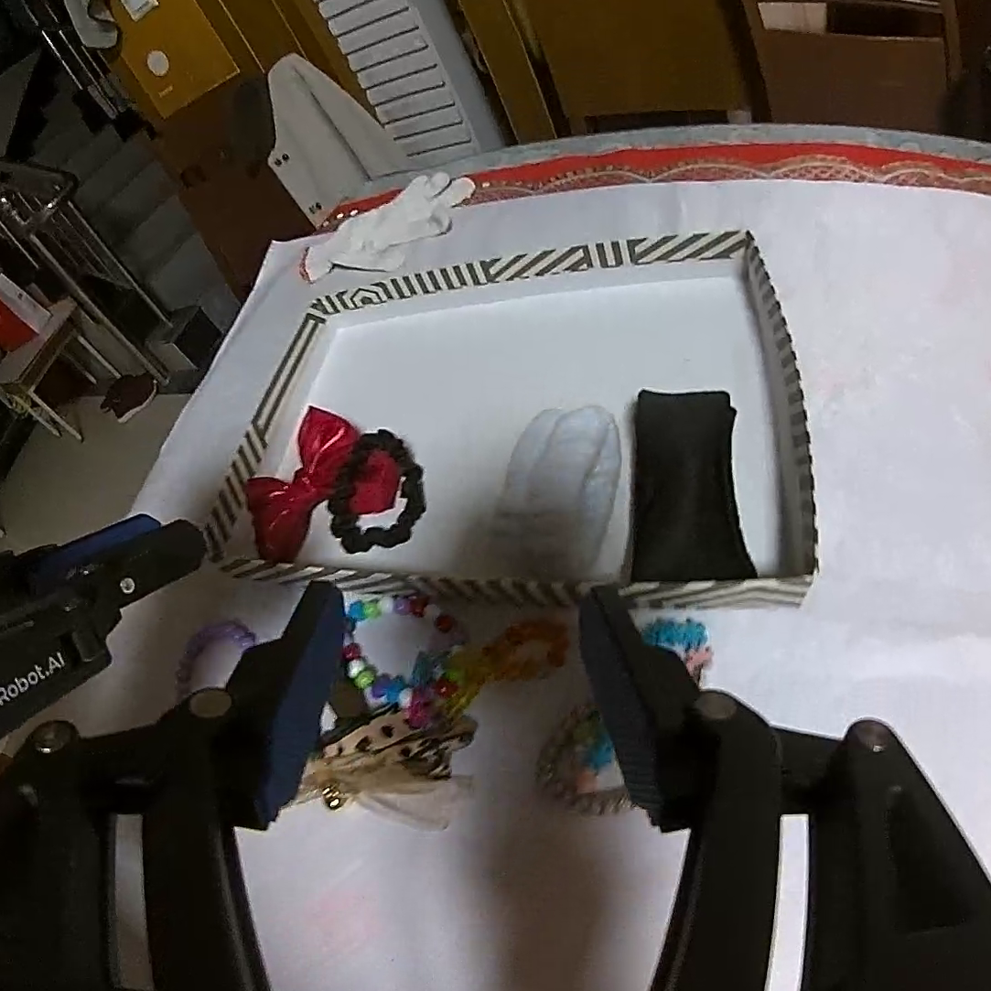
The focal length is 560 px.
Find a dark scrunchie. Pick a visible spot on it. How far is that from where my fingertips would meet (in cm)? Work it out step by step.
Where the fingertips would meet: pixel (461, 606), depth ≈ 12.9 cm
Dark scrunchie: pixel (356, 538), depth ≈ 31.1 cm
Ahead = object depth - fingertip depth = 31.1 - 12.9 = 18.2 cm
Right of the fingertips ≈ -5.8 cm
Down from the fingertips ≈ 1.2 cm
Distance = √(ahead² + right² + down²) = √(18.2² + (-5.8)² + 1.2²) = 19.1 cm
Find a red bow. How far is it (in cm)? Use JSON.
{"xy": [280, 505], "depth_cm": 33.3}
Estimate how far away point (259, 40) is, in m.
0.83
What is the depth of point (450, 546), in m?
0.29
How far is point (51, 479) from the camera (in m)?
2.22
